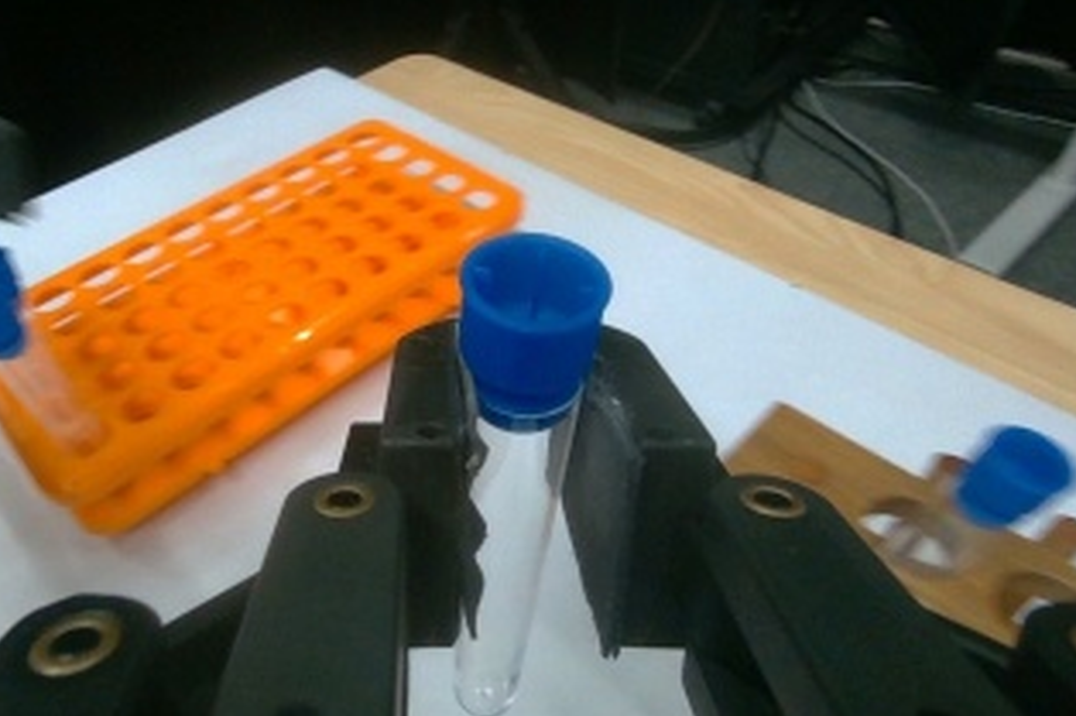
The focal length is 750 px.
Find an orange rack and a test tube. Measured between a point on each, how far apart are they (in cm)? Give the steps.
Orange rack: pixel (231, 310), depth ≈ 31.7 cm
Test tube: pixel (536, 282), depth ≈ 7.0 cm
Difference in the image plane ≈ 9.8 cm
Depth difference = 31.7 − 7.0 = 24.7 cm
Distance = √(difference in the image plane² + depth difference²) = √(9.8² + 24.7²) = 26.6 cm
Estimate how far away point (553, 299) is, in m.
0.070
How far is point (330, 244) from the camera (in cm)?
34.8
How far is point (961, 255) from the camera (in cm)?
126.4
